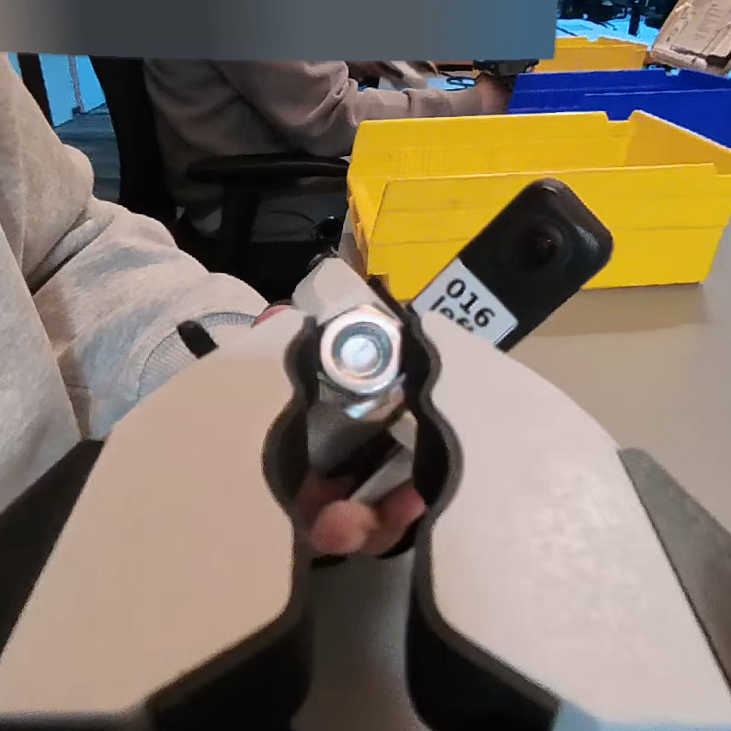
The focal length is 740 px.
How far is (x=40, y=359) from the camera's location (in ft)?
1.01

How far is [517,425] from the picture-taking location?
10.0cm

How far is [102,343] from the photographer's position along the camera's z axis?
36.8 cm

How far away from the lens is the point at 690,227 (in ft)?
1.90

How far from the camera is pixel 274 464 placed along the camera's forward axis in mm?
95

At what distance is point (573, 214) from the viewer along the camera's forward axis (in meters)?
0.29

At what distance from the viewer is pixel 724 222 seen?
57.8 centimetres
